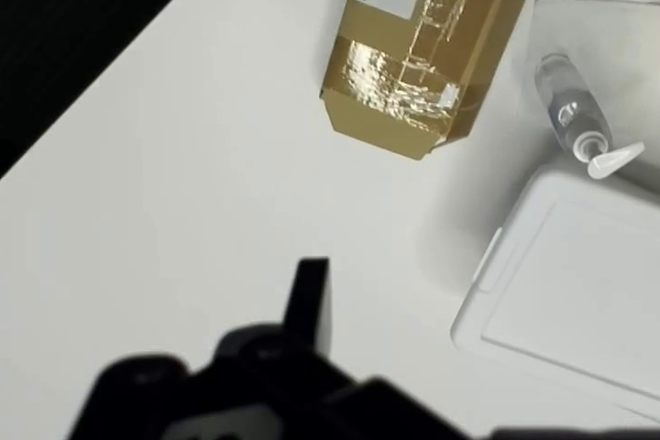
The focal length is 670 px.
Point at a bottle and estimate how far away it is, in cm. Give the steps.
Pixel: (579, 123)
Endpoints: (557, 136), (596, 102)
Size in pixels = sqrt((596 - 557)^2 + (136 - 102)^2) = 52 px
Actual size ≈ 4.0 cm
Depth = focal length * actual size / size in pixels = 670 * 4.0 / 52 = 51.5 cm
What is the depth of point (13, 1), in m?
1.416
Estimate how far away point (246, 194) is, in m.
0.715
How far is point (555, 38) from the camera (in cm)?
61.3
